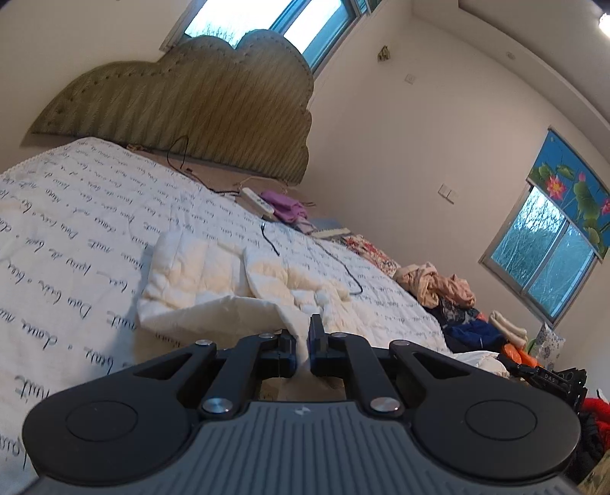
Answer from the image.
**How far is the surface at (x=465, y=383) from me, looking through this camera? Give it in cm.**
6.2

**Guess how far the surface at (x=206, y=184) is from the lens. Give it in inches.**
44.1

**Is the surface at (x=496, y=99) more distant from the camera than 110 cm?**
yes

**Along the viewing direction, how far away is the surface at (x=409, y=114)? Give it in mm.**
2193

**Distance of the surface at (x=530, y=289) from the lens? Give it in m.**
1.904

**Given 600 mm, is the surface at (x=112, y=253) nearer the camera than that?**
yes

